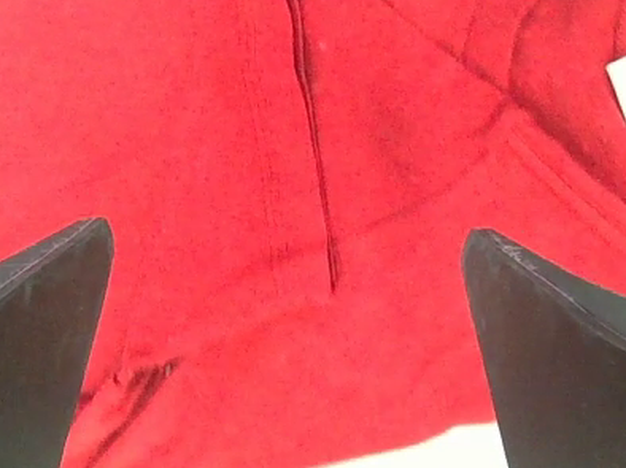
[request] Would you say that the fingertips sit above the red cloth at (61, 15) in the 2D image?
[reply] No.
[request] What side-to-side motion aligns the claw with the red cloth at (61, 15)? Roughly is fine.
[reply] I'd say 0.11 m to the left.
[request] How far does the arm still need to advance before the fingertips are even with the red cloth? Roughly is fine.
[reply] Something like 0.16 m.
